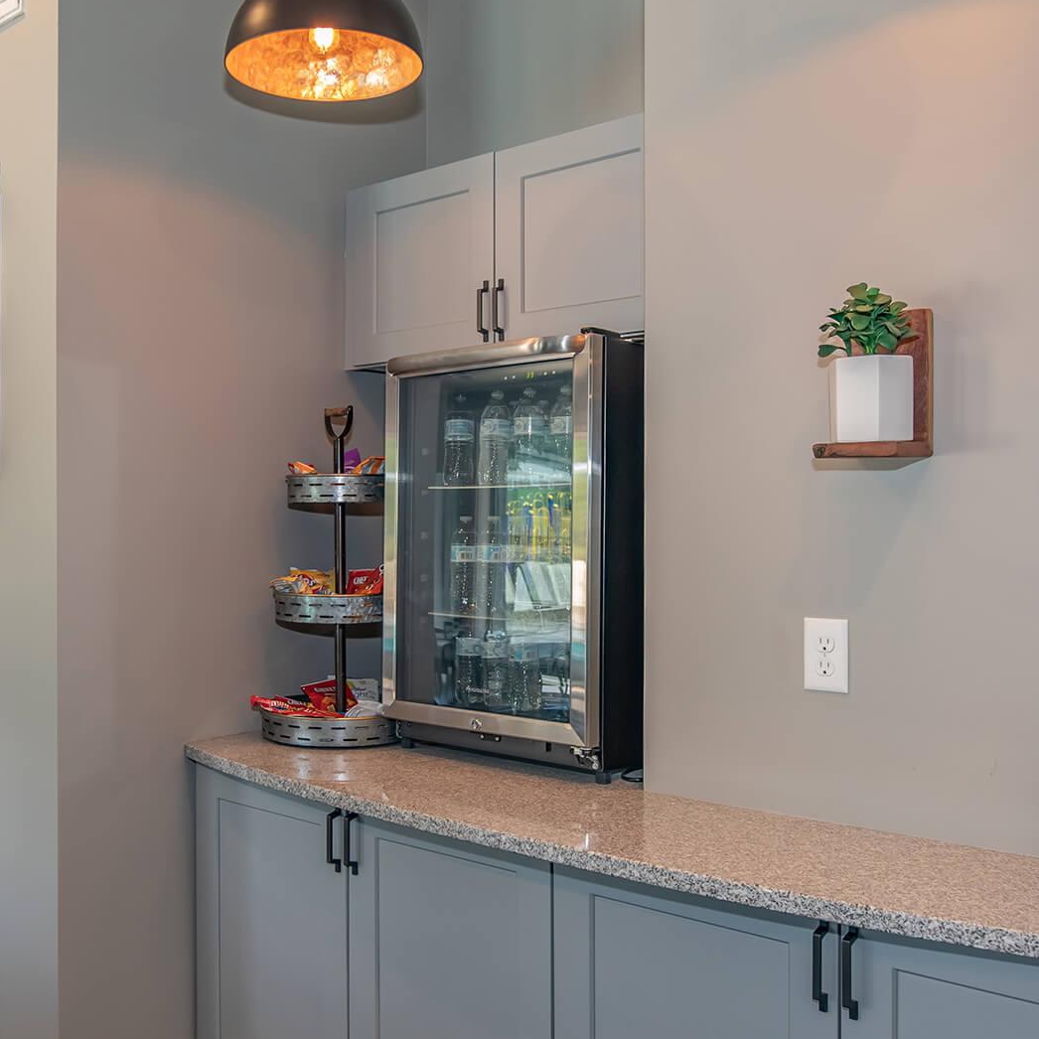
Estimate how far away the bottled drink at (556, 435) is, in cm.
247.9
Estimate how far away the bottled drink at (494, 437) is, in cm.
262.1
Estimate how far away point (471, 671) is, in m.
2.631
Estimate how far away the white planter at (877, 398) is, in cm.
185.6
